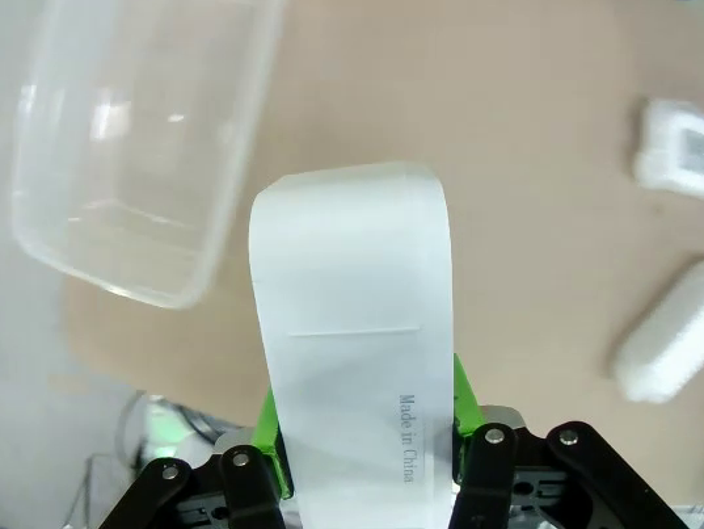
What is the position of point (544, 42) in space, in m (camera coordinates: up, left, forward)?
(0.213, -0.188, 0.398)

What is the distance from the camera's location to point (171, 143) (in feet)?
1.432

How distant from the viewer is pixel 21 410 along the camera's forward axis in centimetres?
124.4

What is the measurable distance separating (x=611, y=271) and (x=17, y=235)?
0.583 meters

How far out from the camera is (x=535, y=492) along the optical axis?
0.330ft

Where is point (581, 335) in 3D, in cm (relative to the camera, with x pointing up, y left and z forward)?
(-7.5, -24.2, 45.7)

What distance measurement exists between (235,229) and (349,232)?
0.362 m

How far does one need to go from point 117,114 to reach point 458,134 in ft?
1.125

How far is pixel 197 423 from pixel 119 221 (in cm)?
32.9

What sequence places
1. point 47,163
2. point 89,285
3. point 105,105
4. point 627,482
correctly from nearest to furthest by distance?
point 627,482
point 47,163
point 105,105
point 89,285

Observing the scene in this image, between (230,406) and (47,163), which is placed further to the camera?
(230,406)

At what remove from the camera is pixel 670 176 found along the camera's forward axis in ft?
1.216

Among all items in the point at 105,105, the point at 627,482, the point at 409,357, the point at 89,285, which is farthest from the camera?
the point at 89,285

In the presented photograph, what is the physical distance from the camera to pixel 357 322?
0.369ft

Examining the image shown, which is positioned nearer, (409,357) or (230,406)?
(409,357)

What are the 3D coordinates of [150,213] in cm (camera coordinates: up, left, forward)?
(5.2, 20.6, 45.3)

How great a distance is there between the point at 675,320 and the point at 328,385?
0.428 metres

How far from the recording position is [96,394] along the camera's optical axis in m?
1.186

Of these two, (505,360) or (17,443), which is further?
(17,443)

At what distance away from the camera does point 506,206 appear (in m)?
0.434

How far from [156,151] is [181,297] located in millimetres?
170

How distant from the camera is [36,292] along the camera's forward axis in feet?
3.795

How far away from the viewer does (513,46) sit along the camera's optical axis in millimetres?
401
